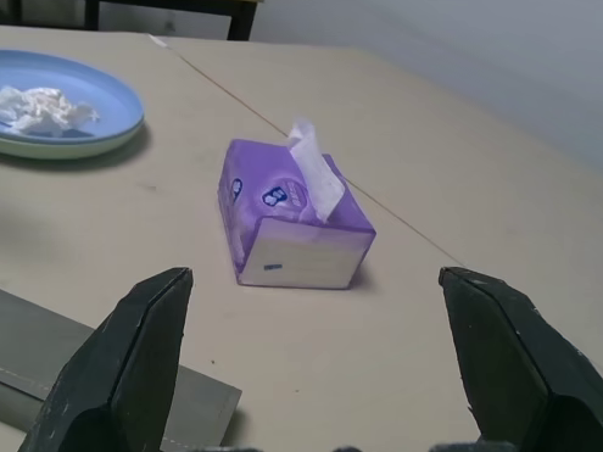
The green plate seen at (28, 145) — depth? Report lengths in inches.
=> about 14.8 inches
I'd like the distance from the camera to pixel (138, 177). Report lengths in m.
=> about 0.434 meters
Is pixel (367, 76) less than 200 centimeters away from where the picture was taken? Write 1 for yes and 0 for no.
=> 1
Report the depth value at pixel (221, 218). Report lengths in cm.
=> about 42.1 centimeters
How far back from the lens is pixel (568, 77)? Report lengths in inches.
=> about 53.6 inches
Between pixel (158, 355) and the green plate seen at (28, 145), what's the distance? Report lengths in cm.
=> about 35.0 centimeters
